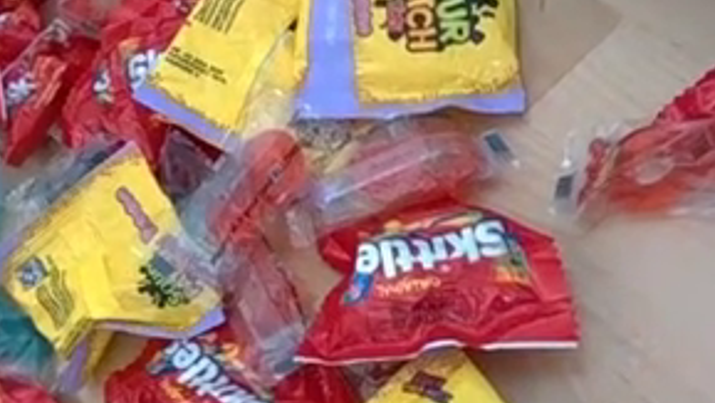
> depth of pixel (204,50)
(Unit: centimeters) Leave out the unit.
30.1
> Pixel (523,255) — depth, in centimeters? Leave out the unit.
24.8
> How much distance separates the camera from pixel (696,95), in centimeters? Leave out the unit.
26.4
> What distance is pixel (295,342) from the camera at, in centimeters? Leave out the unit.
25.8
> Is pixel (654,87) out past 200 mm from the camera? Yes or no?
Yes.
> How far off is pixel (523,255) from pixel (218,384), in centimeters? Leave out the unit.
10.4
